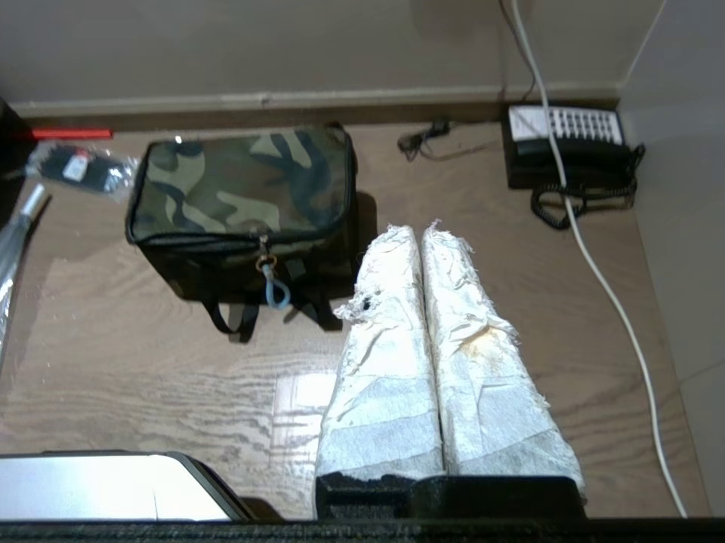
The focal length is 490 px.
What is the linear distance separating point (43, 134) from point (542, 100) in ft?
3.21

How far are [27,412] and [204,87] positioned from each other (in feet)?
2.02

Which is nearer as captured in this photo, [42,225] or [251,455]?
[251,455]

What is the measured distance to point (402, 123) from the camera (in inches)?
37.35

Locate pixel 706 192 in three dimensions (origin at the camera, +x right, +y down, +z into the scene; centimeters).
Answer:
(45.5, -10.4, 62.8)

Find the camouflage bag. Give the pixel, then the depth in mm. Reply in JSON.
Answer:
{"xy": [242, 199], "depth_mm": 687}

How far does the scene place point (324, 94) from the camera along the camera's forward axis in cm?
90.5

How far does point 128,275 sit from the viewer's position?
33.78 inches

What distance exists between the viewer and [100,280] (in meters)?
0.86

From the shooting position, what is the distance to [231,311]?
2.648 feet

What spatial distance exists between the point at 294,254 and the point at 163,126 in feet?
1.67

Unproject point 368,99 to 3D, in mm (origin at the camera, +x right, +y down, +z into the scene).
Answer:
(12, -317, 902)

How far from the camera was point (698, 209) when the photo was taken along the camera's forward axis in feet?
2.12

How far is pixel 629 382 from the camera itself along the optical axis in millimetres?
705

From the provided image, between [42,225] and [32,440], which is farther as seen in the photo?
[42,225]

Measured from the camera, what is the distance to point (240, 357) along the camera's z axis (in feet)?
2.54

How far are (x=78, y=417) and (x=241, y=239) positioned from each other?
39.1 centimetres
